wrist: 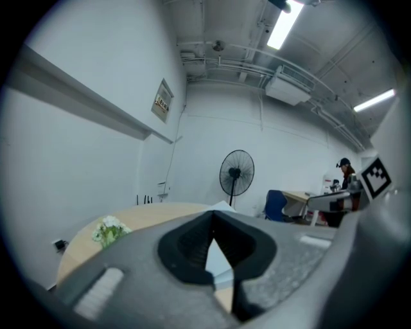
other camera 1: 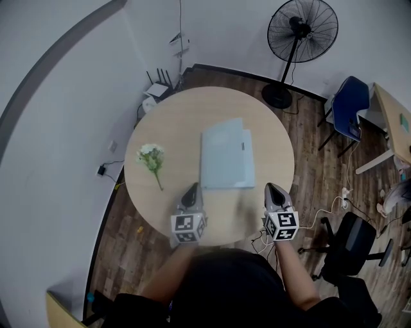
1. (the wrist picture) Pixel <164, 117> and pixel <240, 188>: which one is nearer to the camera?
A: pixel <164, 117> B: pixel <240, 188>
A
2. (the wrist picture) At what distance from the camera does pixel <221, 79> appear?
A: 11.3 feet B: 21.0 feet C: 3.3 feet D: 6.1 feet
D
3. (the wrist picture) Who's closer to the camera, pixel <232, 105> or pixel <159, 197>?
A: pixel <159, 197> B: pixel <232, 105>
A
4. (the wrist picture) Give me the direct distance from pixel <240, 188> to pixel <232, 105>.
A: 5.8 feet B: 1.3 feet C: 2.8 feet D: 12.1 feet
A
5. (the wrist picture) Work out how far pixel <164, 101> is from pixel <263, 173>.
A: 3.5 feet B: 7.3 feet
B
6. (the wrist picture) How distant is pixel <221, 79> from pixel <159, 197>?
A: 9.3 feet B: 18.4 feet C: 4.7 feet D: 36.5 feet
A
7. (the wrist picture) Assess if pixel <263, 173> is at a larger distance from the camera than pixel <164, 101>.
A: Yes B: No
A
